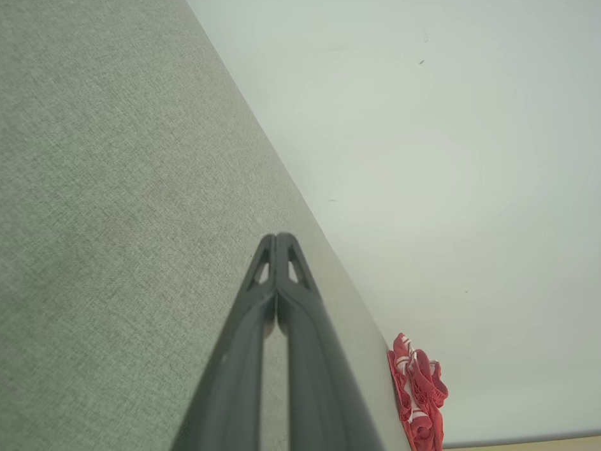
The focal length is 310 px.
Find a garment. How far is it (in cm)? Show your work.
Location: (419, 390)
Edge pixels: (397, 396), (445, 387)
Span in the image = √((445 − 397)² + (396 − 387)²) = 49 px
True span ≈ 9.7 cm
Depth = focal length × true span / span in the image = 310 × 9.7 / 49 = 61.4 cm
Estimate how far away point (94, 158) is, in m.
0.192
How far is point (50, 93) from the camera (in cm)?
18.0
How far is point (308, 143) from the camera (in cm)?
63.4
